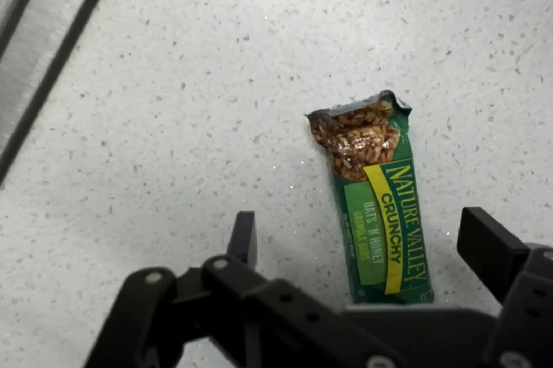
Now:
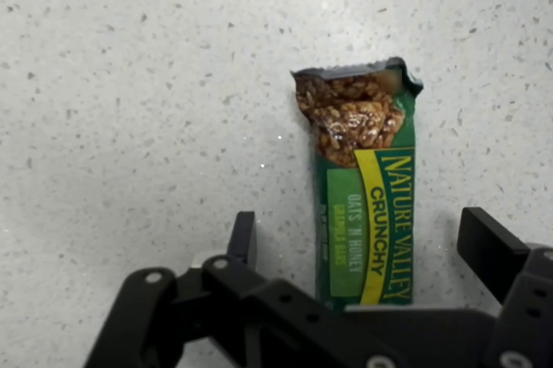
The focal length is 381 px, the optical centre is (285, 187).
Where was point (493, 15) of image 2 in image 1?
[463, 38]
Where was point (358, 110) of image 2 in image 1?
[361, 135]
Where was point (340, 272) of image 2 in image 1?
[366, 265]
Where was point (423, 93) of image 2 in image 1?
[413, 111]
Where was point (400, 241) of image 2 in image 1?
[411, 234]
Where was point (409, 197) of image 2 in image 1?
[414, 198]
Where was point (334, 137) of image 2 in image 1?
[345, 159]
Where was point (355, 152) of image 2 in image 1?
[364, 168]
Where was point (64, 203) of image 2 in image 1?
[140, 238]
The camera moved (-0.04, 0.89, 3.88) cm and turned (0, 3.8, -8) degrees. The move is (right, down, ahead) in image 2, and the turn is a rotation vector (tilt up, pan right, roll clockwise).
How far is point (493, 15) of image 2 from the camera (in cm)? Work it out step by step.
Same point in image 1: (463, 38)
Lens distortion: small
Without the rotation = (463, 38) rotated by (0, -3.8, 8) degrees = (451, 66)
Parallax in y = 66 − 15 = 51 px
Pixels from centre = 66 − 187 = -121 px
Depth = (focal length × move down − pixels from centre × move ahead) / parallax = (381 × 0.89 − (-121) × 3.88) / 51 = (339.09 − (-469.48)) / 51 = 808.57 / 51 = 15.9 cm
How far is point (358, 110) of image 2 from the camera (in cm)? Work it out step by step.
Same point in image 1: (361, 135)
Lens distortion: small
Without the rotation = (361, 135) rotated by (0, -3.8, 8) degrees = (342, 145)
Parallax in y = 145 − 110 = 35 px
Pixels from centre = 145 − 187 = -42 px
Depth = (focal length × move down − pixels from centre × move ahead) / parallax = (381 × 0.89 − (-42) × 3.88) / 35 = (339.09 − (-162.96)) / 35 = 502.05 / 35 = 14.3 cm
